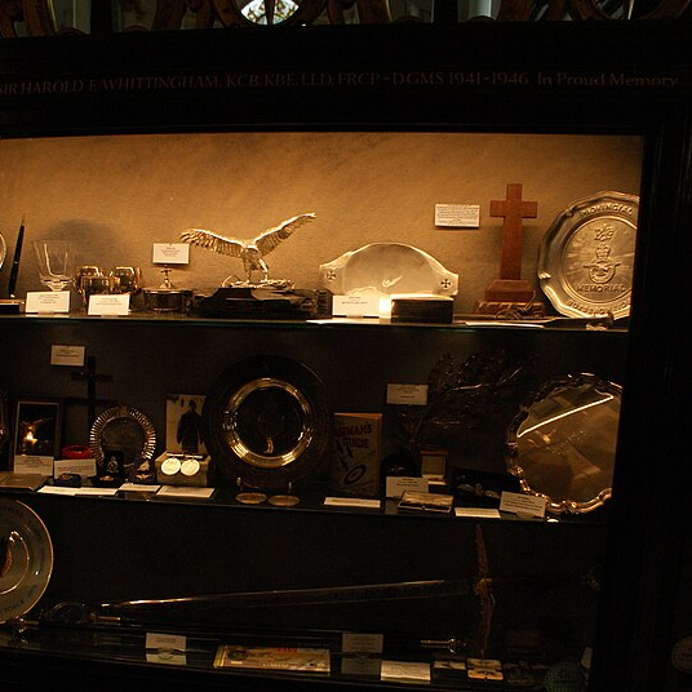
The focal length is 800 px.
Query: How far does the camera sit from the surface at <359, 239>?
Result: about 1.95 m
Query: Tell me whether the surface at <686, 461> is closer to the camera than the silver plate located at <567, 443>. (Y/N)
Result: Y
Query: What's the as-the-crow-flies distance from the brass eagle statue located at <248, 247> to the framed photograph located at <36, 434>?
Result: about 0.72 m
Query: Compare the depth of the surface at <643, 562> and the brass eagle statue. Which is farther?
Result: the brass eagle statue
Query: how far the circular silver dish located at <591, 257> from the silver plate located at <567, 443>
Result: about 0.42 m
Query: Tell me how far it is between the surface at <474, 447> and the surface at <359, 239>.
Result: about 0.57 m
